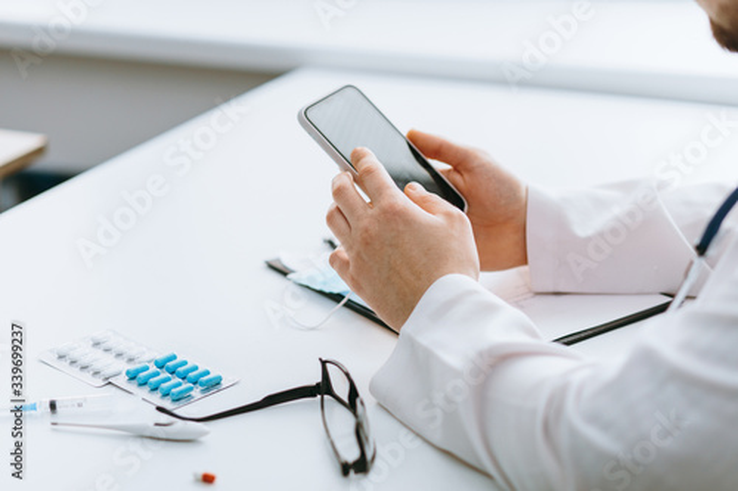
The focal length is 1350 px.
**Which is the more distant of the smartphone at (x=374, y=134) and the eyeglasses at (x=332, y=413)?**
the smartphone

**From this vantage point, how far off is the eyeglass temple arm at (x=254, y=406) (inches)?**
38.1 in

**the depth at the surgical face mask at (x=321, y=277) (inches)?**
45.5 in

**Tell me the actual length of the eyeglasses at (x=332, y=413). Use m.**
0.150 m

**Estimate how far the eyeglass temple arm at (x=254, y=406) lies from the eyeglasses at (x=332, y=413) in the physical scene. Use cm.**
5.6 cm

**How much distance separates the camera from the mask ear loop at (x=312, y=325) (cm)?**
108.6 cm

